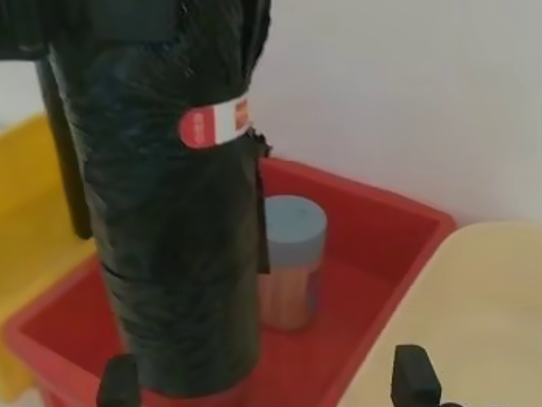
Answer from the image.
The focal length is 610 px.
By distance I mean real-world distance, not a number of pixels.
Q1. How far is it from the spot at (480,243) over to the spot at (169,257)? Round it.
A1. Looks like 28 cm.

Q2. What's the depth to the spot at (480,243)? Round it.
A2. I'd estimate 39 cm.

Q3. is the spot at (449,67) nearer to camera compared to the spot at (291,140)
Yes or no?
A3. Yes.

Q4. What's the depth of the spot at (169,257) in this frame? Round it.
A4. 17 cm or so.

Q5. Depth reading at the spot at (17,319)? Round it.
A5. Around 32 cm.

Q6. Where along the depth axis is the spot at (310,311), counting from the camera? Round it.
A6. About 40 cm.

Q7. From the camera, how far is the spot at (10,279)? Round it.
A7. 44 cm.

